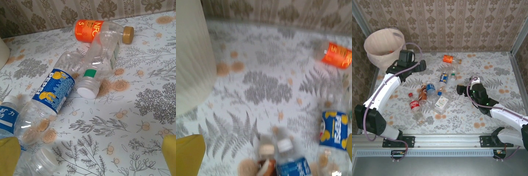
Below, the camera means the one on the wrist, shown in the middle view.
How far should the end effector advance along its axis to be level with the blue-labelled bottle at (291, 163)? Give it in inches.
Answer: 4.0 inches from the fingertips.
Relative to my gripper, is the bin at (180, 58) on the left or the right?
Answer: Easy: left.
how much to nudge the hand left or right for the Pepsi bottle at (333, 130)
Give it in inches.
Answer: Probably 4.8 inches right.
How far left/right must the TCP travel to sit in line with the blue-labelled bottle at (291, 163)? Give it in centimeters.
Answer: Looks like 3.2 centimeters right.
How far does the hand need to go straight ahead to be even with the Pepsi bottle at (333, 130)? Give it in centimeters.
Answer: Around 15.5 centimeters to go.
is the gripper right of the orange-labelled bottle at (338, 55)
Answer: No
